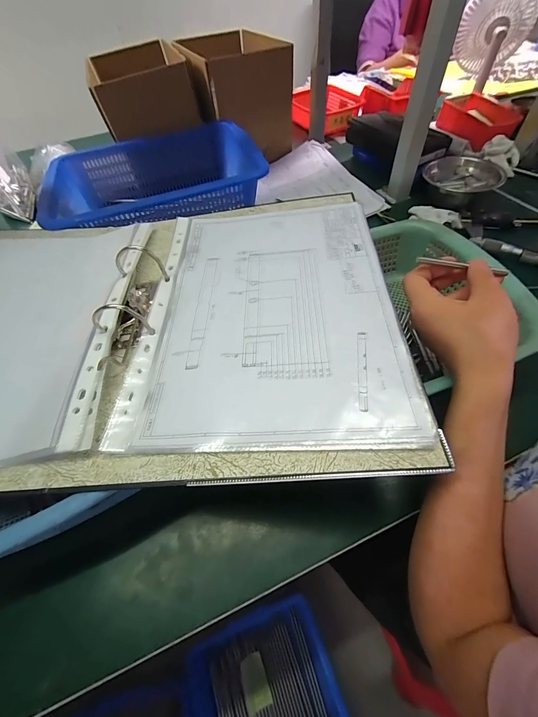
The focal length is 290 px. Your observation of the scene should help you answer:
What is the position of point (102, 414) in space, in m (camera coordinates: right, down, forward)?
(-0.139, 0.047, 0.243)

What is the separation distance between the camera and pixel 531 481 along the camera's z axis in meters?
0.201

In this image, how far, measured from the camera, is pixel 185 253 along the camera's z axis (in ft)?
1.126

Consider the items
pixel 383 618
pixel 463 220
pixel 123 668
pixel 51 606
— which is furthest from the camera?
pixel 463 220

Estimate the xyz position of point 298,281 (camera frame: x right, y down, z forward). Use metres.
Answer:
(0.030, -0.078, 0.297)

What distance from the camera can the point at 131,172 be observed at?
0.568m

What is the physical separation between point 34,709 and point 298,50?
1.900m

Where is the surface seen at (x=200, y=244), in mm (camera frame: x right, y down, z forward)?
(-81, -136, 348)

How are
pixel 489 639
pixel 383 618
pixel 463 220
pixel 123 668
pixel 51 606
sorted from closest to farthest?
pixel 489 639
pixel 123 668
pixel 51 606
pixel 383 618
pixel 463 220

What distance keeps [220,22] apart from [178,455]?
5.723ft

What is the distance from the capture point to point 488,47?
69.8cm

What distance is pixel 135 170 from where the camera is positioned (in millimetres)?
568

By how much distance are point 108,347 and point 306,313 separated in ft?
0.602

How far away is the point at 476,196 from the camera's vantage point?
0.475 meters

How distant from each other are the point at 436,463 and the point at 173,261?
321 mm

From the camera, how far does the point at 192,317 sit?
11.11 inches

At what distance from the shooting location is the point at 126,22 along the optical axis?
3.897 ft

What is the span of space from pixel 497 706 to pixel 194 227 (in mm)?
456

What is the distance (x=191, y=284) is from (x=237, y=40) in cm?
71.7

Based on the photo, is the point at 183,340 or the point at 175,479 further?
the point at 183,340

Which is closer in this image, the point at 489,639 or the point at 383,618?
the point at 489,639

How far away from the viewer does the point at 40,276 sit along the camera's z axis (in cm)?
39.3

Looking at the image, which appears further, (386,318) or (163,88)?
(163,88)
